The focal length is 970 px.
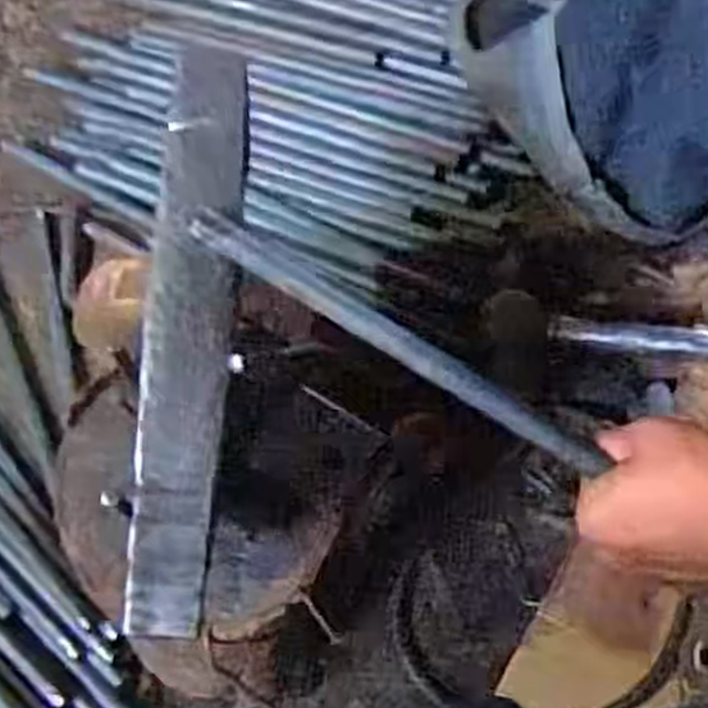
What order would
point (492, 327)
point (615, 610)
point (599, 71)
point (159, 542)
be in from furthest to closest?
point (492, 327)
point (615, 610)
point (599, 71)
point (159, 542)

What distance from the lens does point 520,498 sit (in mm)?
772

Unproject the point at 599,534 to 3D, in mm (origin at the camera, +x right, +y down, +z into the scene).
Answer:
(122, 90, 475)

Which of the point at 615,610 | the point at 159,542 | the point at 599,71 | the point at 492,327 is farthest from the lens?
the point at 492,327

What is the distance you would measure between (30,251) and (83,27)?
9.78 inches

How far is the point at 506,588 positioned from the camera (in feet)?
2.466

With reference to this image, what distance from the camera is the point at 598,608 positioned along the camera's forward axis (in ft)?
2.415

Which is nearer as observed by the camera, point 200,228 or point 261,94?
point 200,228

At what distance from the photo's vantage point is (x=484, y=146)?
853 mm

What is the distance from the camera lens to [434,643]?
29.05 inches

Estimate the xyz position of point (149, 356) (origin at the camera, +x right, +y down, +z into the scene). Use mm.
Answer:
(-100, 1, 473)

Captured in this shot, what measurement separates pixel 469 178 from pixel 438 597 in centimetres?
36.2

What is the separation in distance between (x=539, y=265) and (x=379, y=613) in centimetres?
32.8

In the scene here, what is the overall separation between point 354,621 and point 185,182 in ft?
1.305

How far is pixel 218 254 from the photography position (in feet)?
1.595

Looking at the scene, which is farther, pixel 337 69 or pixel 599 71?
pixel 337 69

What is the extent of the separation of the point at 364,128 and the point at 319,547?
1.373 ft

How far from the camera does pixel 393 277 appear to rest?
82.7cm

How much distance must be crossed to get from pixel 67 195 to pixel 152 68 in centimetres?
14.2

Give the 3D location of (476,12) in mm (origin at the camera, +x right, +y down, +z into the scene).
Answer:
(104, -287, 825)

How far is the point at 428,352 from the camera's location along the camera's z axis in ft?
1.607

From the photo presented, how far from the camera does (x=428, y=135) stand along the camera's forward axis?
857mm

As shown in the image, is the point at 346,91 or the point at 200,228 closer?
the point at 200,228
